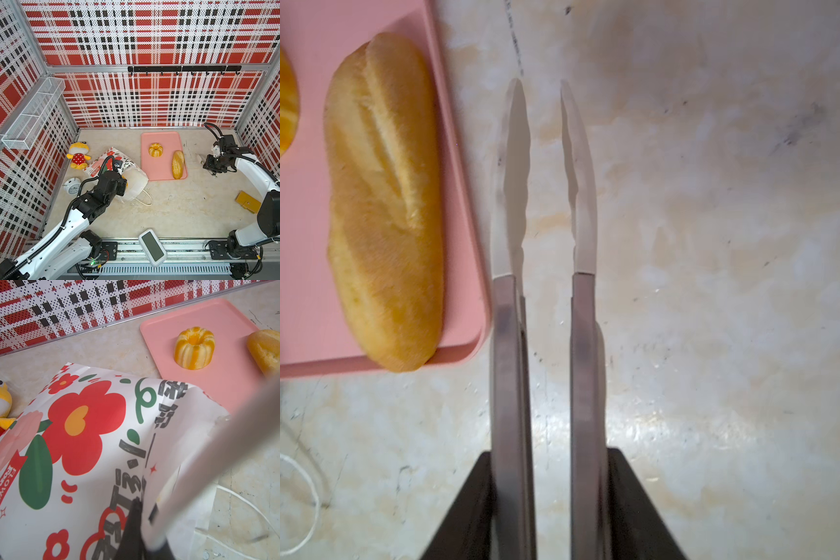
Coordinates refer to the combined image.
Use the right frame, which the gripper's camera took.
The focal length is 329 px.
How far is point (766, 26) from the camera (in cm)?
16.1
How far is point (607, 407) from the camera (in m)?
0.214
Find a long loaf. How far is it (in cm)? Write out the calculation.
Position in the image: (386, 203)
Endpoints: (329, 205), (441, 200)
Size in pixels = sqrt((441 - 329)^2 + (205 - 200)^2) = 112 px
True size: about 6.3 cm
Distance = focal length * true size / size in pixels = 329 * 6.3 / 112 = 18.5 cm
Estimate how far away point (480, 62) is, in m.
0.206
